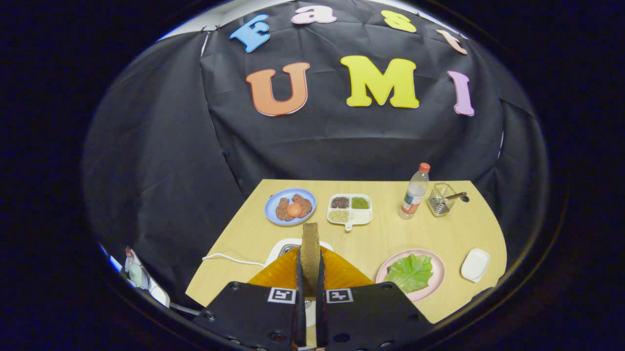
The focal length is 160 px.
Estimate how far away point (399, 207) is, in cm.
54.1
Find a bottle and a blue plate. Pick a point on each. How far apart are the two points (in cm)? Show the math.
Bottle: at (415, 193), depth ≈ 41.3 cm
Blue plate: at (287, 193), depth ≈ 65.2 cm
Difference across the image ≈ 42.8 cm
Depth difference = 65.2 − 41.3 = 23.9 cm
Total distance = √(difference across the image² + depth difference²) = √(42.8² + 23.9²) = 49.0 cm
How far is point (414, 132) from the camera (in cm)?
64.6
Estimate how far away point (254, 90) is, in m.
0.598
